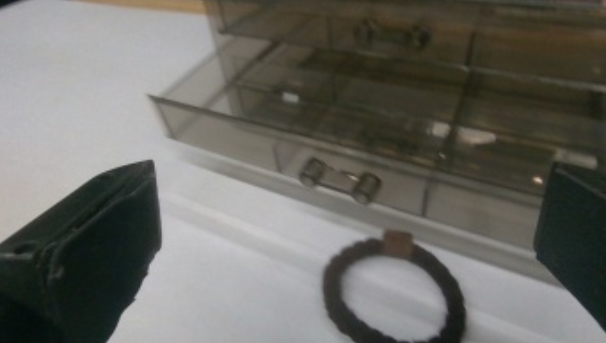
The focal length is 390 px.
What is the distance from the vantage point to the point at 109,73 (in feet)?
1.220

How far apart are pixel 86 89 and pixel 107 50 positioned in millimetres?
87

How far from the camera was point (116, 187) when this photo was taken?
7.0cm

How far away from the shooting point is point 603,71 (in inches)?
5.95

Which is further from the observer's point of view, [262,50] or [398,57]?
[262,50]

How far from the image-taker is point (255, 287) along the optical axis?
187 millimetres

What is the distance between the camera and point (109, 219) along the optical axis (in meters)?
0.065

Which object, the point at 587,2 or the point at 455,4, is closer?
the point at 587,2

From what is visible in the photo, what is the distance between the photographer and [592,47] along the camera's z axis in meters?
0.147

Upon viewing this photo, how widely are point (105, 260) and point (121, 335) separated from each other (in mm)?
135

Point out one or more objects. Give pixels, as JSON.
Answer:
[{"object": "dark braided hair tie", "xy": [393, 313]}]

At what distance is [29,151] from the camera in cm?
28.9

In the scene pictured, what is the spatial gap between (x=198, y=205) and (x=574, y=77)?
20.0 centimetres

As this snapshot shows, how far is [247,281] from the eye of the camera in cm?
19.0

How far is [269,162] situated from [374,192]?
0.193 ft

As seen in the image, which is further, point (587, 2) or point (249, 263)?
point (249, 263)

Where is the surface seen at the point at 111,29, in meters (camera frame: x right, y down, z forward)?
(-0.232, -0.172, 0.461)

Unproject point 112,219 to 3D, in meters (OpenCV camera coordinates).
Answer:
(-0.032, 0.008, 0.066)
